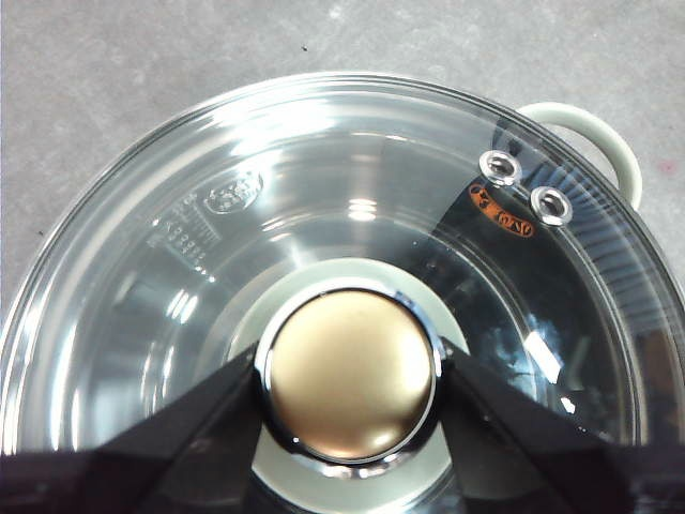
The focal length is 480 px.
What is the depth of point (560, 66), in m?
0.370
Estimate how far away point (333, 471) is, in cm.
10.3
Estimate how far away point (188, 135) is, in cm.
16.7
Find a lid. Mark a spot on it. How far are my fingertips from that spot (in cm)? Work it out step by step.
Where the fingertips would meet: pixel (350, 355), depth: about 13.3 cm
Lid: pixel (412, 181), depth: about 18.1 cm
Forward = object depth - fingertip depth = 18.1 - 13.3 = 4.8 cm
Right of the fingertips: about 2.3 cm
Down from the fingertips: about -5.5 cm
Distance = sqrt(forward^2 + right^2 + down^2) = sqrt(4.8^2 + 2.3^2 + (-5.5)^2) = 7.7 cm
